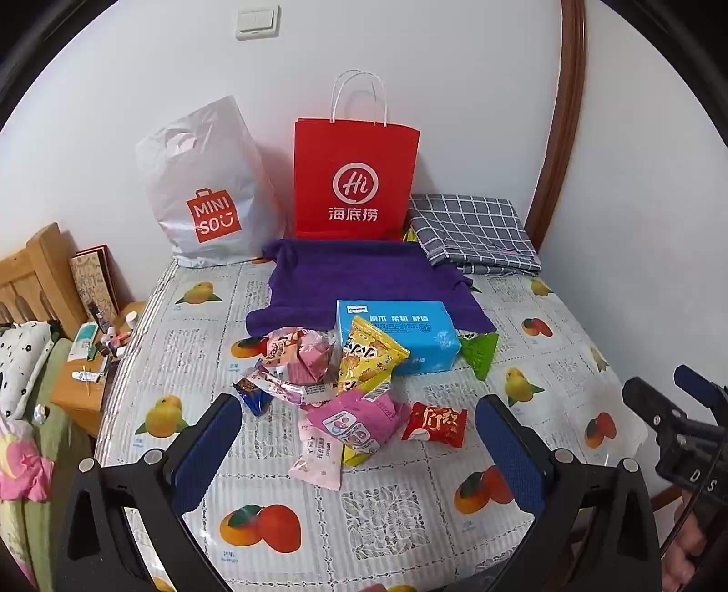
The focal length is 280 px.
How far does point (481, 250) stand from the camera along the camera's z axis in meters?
0.55

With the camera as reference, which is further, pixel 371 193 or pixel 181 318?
pixel 371 193

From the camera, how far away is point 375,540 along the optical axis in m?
0.21

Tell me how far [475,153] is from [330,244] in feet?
1.44

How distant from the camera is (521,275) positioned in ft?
1.95

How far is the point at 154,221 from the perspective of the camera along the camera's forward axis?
0.53m

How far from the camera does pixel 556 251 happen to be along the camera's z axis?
0.66 metres

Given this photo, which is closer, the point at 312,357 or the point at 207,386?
the point at 312,357

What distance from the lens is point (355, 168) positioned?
0.45m

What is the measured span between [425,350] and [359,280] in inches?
8.35

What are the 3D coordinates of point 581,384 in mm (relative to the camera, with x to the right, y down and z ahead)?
(387, 117, 359)

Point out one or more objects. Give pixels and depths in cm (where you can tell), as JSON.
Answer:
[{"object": "green packet", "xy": [478, 349], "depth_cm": 35.7}, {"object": "blue tissue box", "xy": [396, 334]}, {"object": "white Miniso plastic bag", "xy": [204, 191], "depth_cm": 39.4}, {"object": "red paper bag", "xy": [355, 181], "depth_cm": 47.2}, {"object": "folded grey checked cloth", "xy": [473, 235], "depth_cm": 58.9}, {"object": "small red packet", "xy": [436, 423], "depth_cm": 28.4}]

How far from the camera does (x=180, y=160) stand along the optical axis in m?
0.33

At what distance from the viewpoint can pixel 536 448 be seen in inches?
2.62

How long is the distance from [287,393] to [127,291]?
727mm

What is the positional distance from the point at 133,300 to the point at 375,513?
0.87m

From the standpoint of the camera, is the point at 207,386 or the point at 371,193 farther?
the point at 371,193

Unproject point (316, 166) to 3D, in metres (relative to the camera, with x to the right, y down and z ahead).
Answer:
(-0.074, -0.265, 0.439)
